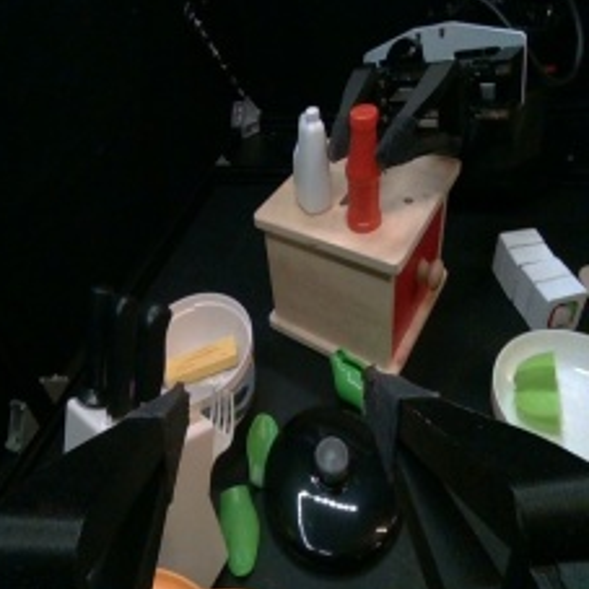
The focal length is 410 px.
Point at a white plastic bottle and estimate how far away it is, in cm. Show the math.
Pixel: (310, 162)
Endpoints: (294, 160), (328, 160)
Size in pixels = 328 − 294 = 34 px
True size ≈ 2.9 cm
Depth = focal length × true size / size in pixels = 410 × 2.9 / 34 = 35.0 cm
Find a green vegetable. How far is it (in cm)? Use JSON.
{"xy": [242, 530], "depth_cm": 32.2}
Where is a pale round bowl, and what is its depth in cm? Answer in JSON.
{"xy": [203, 346], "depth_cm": 42.3}
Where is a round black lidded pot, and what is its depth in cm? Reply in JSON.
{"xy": [341, 489], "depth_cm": 31.3}
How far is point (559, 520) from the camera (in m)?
0.072
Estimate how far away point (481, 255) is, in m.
0.471
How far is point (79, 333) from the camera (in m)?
0.447
